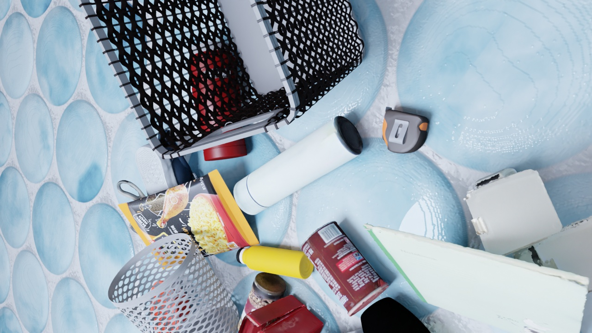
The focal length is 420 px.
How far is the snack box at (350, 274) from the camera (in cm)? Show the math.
Opposite edges: (313, 232), (371, 302)
Actual span across the line of sight ≈ 13.3 cm
Apparent span = √((371 − 313)² + (302 − 232)²) = 91 px
Distance = focal length × actual span ÷ apparent span = 420 × 13.3 ÷ 91 = 61.4 cm
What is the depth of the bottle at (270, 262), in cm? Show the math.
Opposite edges: (236, 253), (313, 267)
Actual span across the line of sight ≈ 13.3 cm
Apparent span = √((313 − 236)² + (267 − 253)²) = 78 px
Distance = focal length × actual span ÷ apparent span = 420 × 13.3 ÷ 78 = 71.6 cm
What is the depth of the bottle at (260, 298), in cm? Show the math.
Opposite edges: (263, 272), (240, 332)
Actual span across the line of sight ≈ 11.2 cm
Apparent span = √((263 − 240)² + (332 − 272)²) = 64 px
Distance = focal length × actual span ÷ apparent span = 420 × 11.2 ÷ 64 = 73.5 cm
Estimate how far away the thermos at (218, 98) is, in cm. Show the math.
Opposite edges: (211, 49), (223, 159)
Actual span across the line of sight ≈ 19.9 cm
Apparent span = √((223 − 211)² + (159 − 49)²) = 111 px
Distance = focal length × actual span ÷ apparent span = 420 × 19.9 ÷ 111 = 75.3 cm
